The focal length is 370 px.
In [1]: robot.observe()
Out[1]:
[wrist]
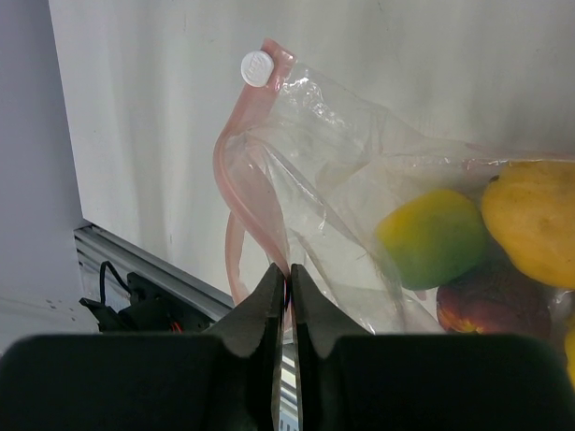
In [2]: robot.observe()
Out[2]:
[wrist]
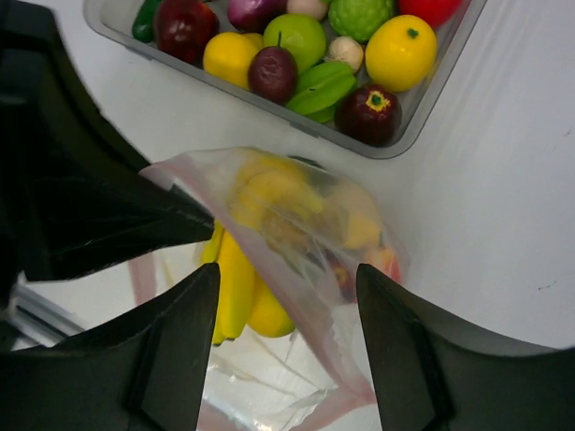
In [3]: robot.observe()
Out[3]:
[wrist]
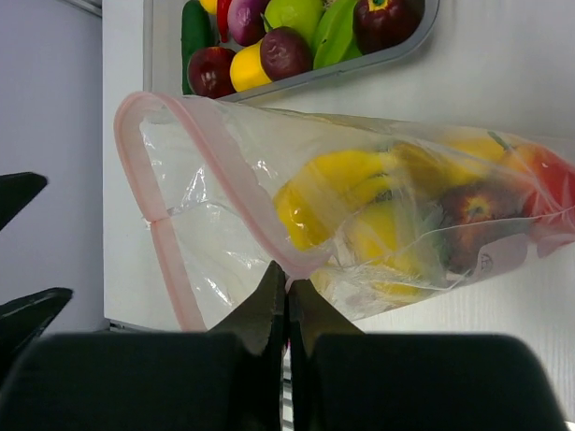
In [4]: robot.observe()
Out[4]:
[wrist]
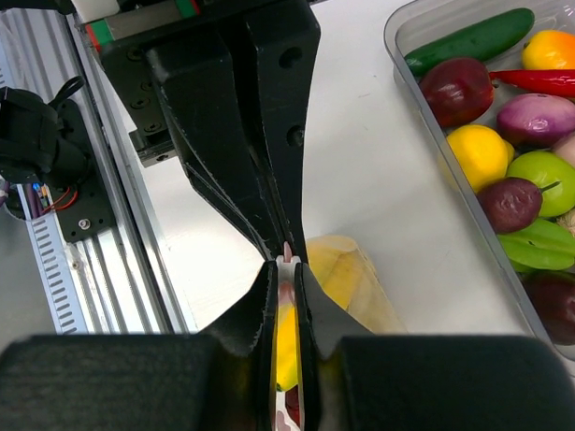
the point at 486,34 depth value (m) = 0.442
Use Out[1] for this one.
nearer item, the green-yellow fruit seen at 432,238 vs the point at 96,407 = point at 96,407
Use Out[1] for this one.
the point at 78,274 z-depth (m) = 0.776
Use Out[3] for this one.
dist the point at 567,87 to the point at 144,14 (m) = 0.550
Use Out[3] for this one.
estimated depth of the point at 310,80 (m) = 0.381
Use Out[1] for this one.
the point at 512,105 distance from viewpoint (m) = 0.236
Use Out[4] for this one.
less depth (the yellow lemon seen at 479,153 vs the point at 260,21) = point at 260,21
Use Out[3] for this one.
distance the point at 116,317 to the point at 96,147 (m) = 0.382
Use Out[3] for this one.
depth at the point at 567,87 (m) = 0.321
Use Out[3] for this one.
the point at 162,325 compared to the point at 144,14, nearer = point at 144,14
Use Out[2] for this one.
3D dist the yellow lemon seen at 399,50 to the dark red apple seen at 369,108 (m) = 0.083
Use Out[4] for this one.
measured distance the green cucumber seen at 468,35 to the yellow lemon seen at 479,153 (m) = 0.162
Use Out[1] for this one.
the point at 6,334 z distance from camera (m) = 0.356
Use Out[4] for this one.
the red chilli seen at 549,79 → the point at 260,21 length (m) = 0.442
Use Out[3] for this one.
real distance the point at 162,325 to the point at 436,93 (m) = 0.570
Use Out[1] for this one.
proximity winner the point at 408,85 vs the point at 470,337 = point at 470,337
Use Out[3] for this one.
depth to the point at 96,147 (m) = 0.830
